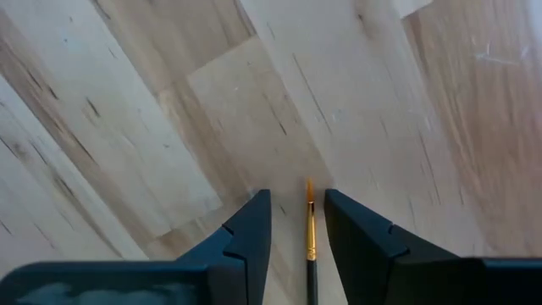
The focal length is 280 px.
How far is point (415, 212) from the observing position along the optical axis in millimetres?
113

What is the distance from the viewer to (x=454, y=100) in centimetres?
9.9

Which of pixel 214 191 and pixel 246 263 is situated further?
pixel 214 191

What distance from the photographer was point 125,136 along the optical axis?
0.104 metres

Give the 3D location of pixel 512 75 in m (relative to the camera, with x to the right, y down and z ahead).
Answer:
(0.083, -0.027, 0.096)

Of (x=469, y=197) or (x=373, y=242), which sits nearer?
(x=373, y=242)

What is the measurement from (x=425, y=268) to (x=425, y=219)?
7.7cm

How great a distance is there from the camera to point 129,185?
11.0 centimetres

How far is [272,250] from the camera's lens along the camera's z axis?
12.0 cm

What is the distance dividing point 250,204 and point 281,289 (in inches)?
2.42

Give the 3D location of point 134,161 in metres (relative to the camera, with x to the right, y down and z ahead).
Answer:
(-0.056, 0.003, 0.107)

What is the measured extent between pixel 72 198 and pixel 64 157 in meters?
0.018

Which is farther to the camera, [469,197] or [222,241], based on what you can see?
[469,197]

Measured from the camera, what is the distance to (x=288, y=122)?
0.334ft

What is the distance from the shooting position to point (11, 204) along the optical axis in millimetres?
114

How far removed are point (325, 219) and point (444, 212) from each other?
2.05 inches

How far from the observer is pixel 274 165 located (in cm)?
10.7

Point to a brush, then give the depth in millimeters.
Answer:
[311, 237], 116 millimeters
